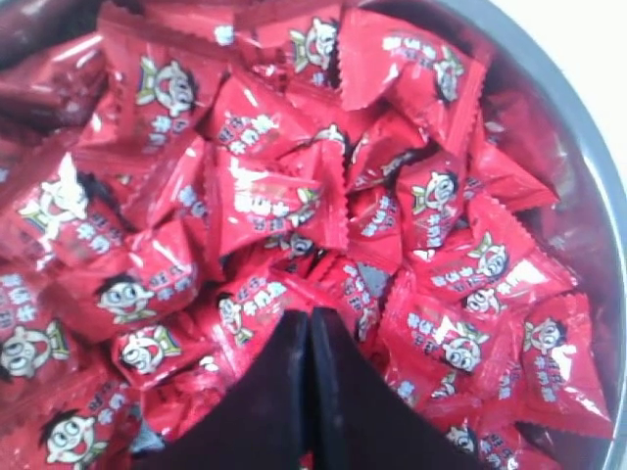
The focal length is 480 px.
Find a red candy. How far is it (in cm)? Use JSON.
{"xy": [564, 400], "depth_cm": 15.6}
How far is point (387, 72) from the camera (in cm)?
12.1
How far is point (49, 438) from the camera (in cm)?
12.4
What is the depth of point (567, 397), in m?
0.156
